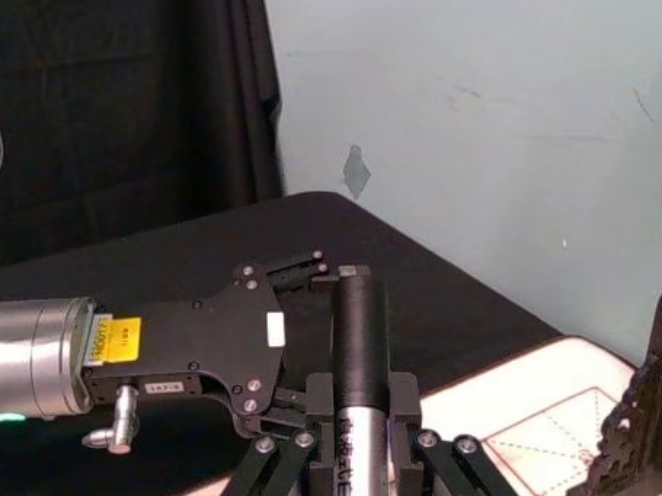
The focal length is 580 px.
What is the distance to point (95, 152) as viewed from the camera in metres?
0.815

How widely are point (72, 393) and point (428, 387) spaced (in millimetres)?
253

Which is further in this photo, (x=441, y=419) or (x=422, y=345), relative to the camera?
(x=422, y=345)

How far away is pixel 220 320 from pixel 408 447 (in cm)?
15.8

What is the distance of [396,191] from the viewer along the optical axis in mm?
657

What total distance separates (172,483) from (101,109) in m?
0.596

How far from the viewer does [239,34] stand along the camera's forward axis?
2.764ft

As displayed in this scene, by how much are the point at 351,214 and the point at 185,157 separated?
1.099 ft

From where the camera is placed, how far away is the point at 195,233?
697mm

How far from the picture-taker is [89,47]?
0.765 metres

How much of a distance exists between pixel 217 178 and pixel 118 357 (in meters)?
0.681

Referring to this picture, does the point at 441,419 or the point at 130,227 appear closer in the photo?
the point at 441,419

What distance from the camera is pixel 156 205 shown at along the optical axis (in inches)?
35.31

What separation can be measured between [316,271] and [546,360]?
0.733 feet

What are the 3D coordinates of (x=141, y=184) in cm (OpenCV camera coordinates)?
(-28.9, -9.9, 87.2)

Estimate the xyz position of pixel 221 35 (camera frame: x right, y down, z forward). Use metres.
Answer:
(-0.161, -0.314, 0.827)

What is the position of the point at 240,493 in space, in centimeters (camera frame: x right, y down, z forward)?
(-2.0, 5.5, 13.1)

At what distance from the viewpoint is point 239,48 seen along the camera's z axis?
2.787 ft

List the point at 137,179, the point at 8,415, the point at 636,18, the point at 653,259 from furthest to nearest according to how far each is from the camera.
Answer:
the point at 137,179
the point at 653,259
the point at 636,18
the point at 8,415

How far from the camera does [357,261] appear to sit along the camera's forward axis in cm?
60.7

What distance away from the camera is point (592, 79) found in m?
0.390

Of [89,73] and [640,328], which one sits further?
[89,73]

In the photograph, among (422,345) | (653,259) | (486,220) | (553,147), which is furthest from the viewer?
(486,220)
